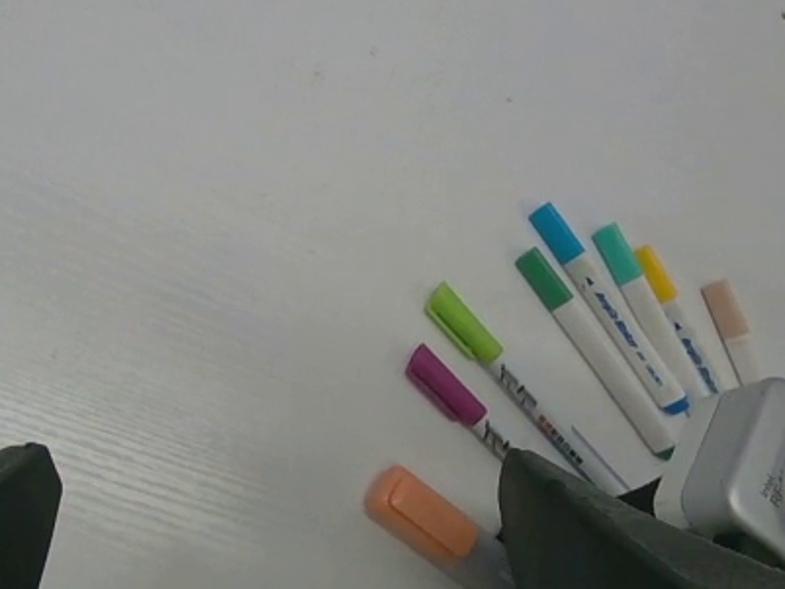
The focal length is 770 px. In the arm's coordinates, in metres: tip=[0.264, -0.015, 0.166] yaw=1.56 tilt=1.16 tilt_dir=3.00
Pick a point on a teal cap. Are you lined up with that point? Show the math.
Teal cap: at (613, 247)
Where the gripper would land, going straight down: (167, 513)
Error right in the picture ~ 0.214 m
Error up in the picture ~ 0.137 m
Picture right, in the arm's axes = (cos(yaw), sin(yaw)) = (cos(1.56), sin(1.56)) = (0.011, 1.000)
Picture up, in the arm's axes = (-sin(yaw), cos(yaw)) = (-1.000, 0.011)
Move = error right * picture right + error up * picture up = 0.214 * (0.011, 1.000) + 0.137 * (-1.000, 0.011) = (-0.135, 0.216) m
New position = tip + move = (0.264, -0.015) + (-0.135, 0.216) = (0.129, 0.201) m
Distance to move = sqrt((-0.135)**2 + 0.216**2) = 0.255 m
Lined up (within 0.02 m)? 0.255 >= 0.02, so no
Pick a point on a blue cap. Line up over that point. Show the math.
Blue cap: at (556, 233)
Where the gripper would land, going straight down: (167, 513)
Error right in the picture ~ 0.179 m
Error up in the picture ~ 0.140 m
Picture right, in the arm's axes = (cos(yaw), sin(yaw)) = (cos(1.56), sin(1.56)) = (0.011, 1.000)
Picture up, in the arm's axes = (-sin(yaw), cos(yaw)) = (-1.000, 0.011)
Move = error right * picture right + error up * picture up = 0.179 * (0.011, 1.000) + 0.140 * (-1.000, 0.011) = (-0.138, 0.181) m
New position = tip + move = (0.264, -0.015) + (-0.138, 0.181) = (0.126, 0.166) m
Distance to move = sqrt((-0.138)**2 + 0.181**2) = 0.228 m
Lined up to begin with (within 0.02 m)? 0.228 >= 0.02, so no
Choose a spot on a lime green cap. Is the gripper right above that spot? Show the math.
Lime green cap: at (449, 312)
Where the gripper would land, going straight down: (167, 513)
Error right in the picture ~ 0.119 m
Error up in the picture ~ 0.092 m
Picture right, in the arm's axes = (cos(yaw), sin(yaw)) = (cos(1.56), sin(1.56)) = (0.011, 1.000)
Picture up, in the arm's axes = (-sin(yaw), cos(yaw)) = (-1.000, 0.011)
Move = error right * picture right + error up * picture up = 0.119 * (0.011, 1.000) + 0.092 * (-1.000, 0.011) = (-0.091, 0.120) m
New position = tip + move = (0.264, -0.015) + (-0.091, 0.120) = (0.173, 0.105) m
Distance to move = sqrt((-0.091)**2 + 0.120**2) = 0.151 m
Lined up (within 0.02 m)? 0.151 >= 0.02, so no
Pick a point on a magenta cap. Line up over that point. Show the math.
Magenta cap: at (431, 374)
Where the gripper would land, going straight down: (167, 513)
Error right in the picture ~ 0.109 m
Error up in the picture ~ 0.062 m
Picture right, in the arm's axes = (cos(yaw), sin(yaw)) = (cos(1.56), sin(1.56)) = (0.011, 1.000)
Picture up, in the arm's axes = (-sin(yaw), cos(yaw)) = (-1.000, 0.011)
Move = error right * picture right + error up * picture up = 0.109 * (0.011, 1.000) + 0.062 * (-1.000, 0.011) = (-0.061, 0.110) m
New position = tip + move = (0.264, -0.015) + (-0.061, 0.110) = (0.203, 0.095) m
Distance to move = sqrt((-0.061)**2 + 0.110**2) = 0.126 m
Lined up to begin with (within 0.02 m)? 0.126 >= 0.02, so no
